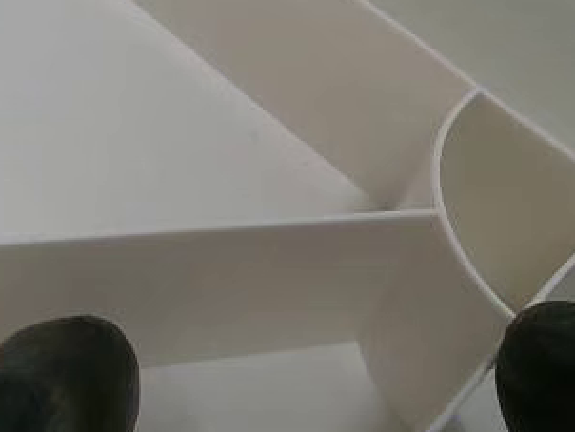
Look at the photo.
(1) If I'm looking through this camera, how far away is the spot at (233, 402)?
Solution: 124 millimetres.
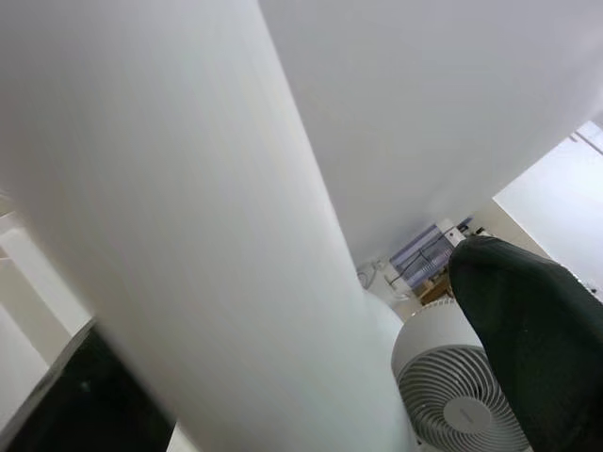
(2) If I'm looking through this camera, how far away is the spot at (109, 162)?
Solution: 72 millimetres.
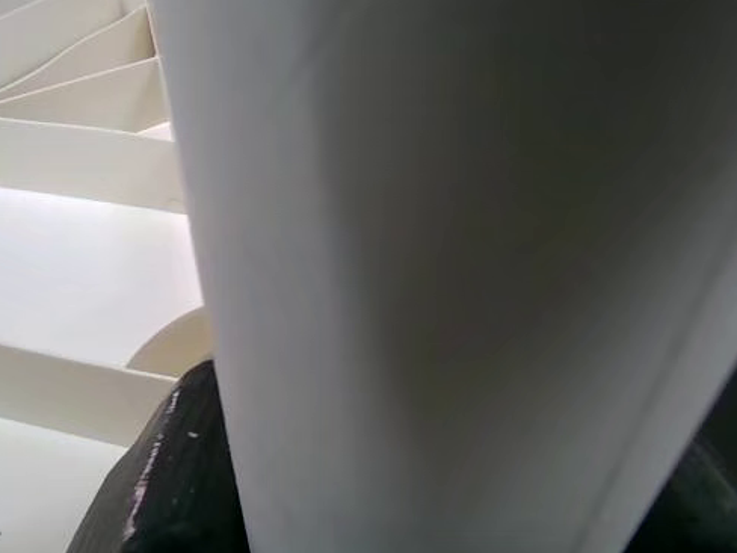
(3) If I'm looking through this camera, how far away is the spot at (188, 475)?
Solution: 57 millimetres.
